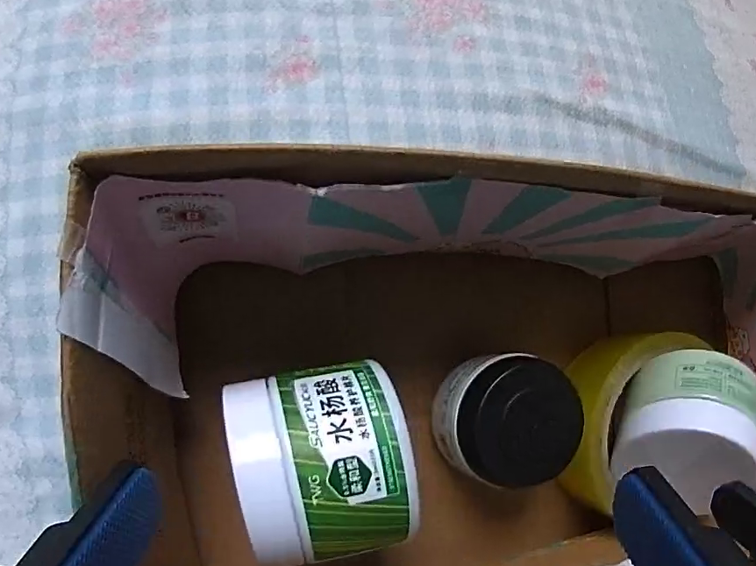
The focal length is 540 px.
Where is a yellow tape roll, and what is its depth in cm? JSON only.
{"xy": [591, 411], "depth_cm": 21.2}
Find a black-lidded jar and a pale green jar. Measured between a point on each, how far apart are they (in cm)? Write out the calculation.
Black-lidded jar: pixel (512, 433), depth ≈ 19.1 cm
Pale green jar: pixel (692, 424), depth ≈ 17.5 cm
Gap in the image plane ≈ 6.7 cm
Depth gap = 19.1 - 17.5 = 1.6 cm
Distance = √(gap in the image plane² + depth gap²) = √(6.7² + 1.6²) = 6.9 cm
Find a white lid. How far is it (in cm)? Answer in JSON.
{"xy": [263, 475], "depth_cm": 14.8}
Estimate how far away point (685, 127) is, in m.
0.278
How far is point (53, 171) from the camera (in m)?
0.198
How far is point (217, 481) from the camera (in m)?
0.203
